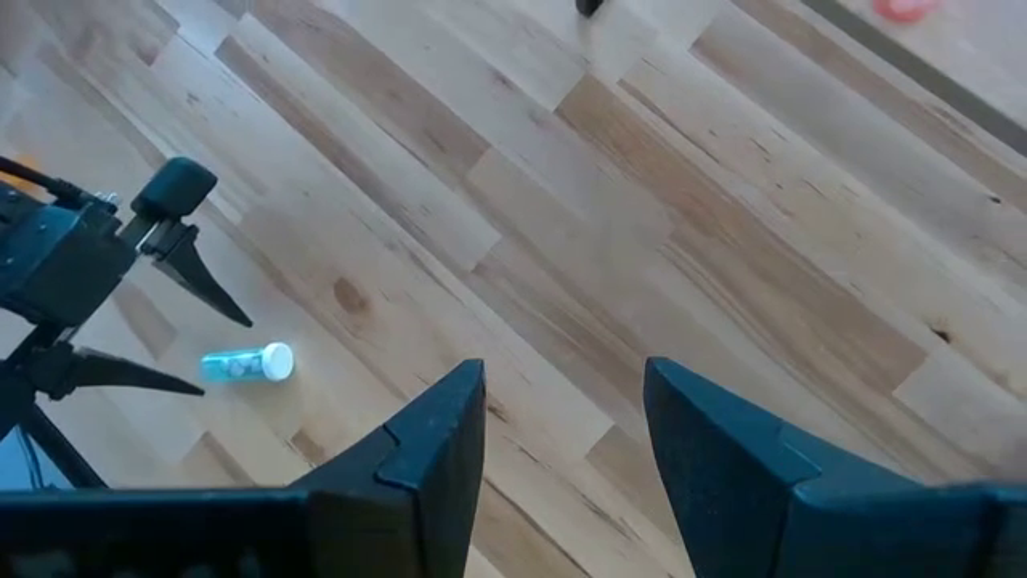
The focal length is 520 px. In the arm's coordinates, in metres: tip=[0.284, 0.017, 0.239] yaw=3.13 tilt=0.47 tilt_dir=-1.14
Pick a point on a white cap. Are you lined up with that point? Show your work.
White cap: pixel (276, 355)
Spot straight below the gripper: (619, 338)
Gap right in the image ~ -0.242 m
Gap up in the image ~ -0.014 m
Image right, in the arm's axes = (cos(yaw), sin(yaw)) = (cos(3.13), sin(3.13)) = (-1.000, 0.012)
Image up, in the arm's axes = (-sin(yaw), cos(yaw)) = (-0.012, -1.000)
Move = gap right * image right + gap up * image up = -0.242 * (-1.000, 0.012) + (-0.014) * (-0.012, -1.000) = (0.242, 0.011) m
New position = tip + move = (0.284, 0.017) + (0.242, 0.011) = (0.526, 0.028) m
Distance to move = sqrt(0.242**2 + 0.011**2) = 0.242 m
Lined up (within 0.02 m)? 0.242 >= 0.02, so no
